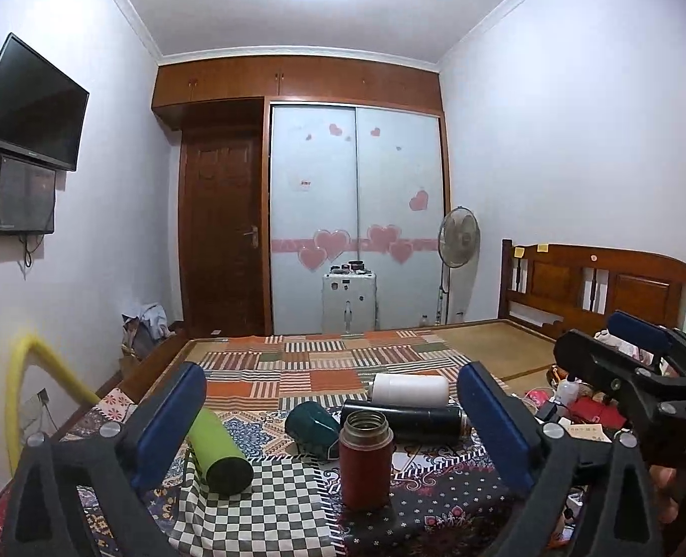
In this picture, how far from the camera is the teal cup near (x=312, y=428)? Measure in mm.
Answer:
412
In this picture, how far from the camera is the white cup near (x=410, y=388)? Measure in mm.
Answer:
497
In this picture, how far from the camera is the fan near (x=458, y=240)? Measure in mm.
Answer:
2040
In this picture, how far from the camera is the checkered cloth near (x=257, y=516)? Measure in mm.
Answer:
281
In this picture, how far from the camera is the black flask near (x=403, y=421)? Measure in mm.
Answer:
433
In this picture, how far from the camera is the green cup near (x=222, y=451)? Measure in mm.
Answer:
329
